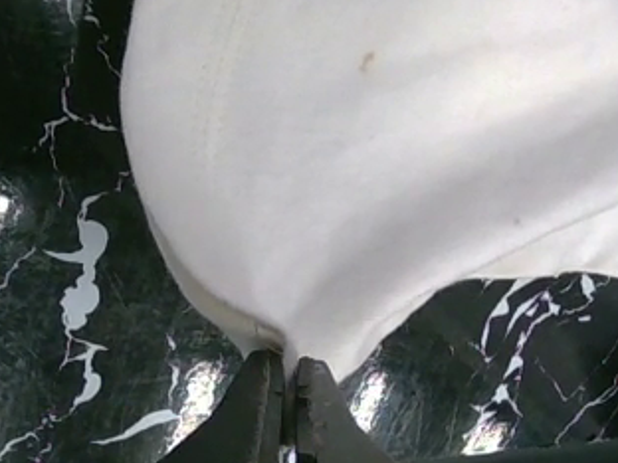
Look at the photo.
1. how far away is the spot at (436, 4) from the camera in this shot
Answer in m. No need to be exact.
The spot at (436, 4) sits about 0.16 m away.
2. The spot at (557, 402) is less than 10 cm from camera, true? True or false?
false
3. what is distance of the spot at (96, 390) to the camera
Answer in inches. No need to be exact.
Depth: 7 in.
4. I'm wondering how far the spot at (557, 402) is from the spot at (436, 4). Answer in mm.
roughly 192 mm
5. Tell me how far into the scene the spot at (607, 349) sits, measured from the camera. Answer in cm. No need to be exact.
The spot at (607, 349) sits about 30 cm away.
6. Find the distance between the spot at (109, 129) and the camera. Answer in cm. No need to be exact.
16 cm or so.
